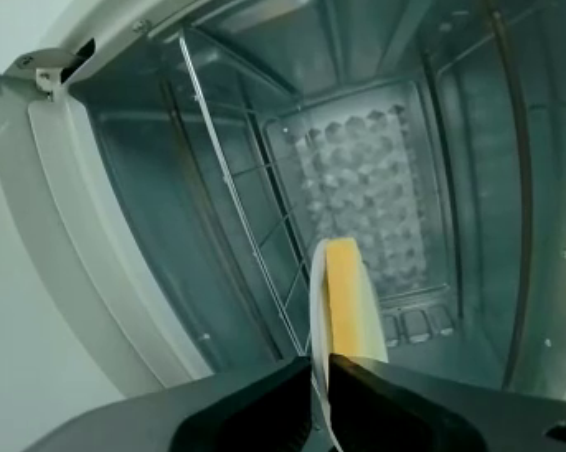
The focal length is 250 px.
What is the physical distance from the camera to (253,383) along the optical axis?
0.246 ft

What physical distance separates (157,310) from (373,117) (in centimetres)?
27.4

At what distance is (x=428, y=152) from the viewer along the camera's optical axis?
25.0 cm

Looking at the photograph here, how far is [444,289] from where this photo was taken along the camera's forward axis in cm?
29.4

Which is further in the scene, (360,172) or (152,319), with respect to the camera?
(360,172)

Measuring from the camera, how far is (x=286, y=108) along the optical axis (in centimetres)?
26.5

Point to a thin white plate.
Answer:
(319, 302)

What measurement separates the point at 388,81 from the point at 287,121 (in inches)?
4.74

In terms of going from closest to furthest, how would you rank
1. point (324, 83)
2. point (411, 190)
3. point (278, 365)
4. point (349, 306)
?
point (278, 365), point (349, 306), point (324, 83), point (411, 190)

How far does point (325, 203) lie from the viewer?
31.2cm

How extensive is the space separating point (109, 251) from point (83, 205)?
0.077 ft

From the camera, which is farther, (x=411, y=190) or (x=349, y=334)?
(x=411, y=190)

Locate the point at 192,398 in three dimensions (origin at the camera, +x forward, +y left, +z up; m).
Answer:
(0.065, 0.029, -0.052)

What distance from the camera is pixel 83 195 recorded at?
0.09 meters

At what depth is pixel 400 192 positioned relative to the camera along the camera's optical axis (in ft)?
0.93

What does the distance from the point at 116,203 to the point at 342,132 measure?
246mm

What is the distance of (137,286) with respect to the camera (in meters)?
0.11

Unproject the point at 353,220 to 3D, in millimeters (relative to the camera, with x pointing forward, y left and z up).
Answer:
(314, -92, 8)
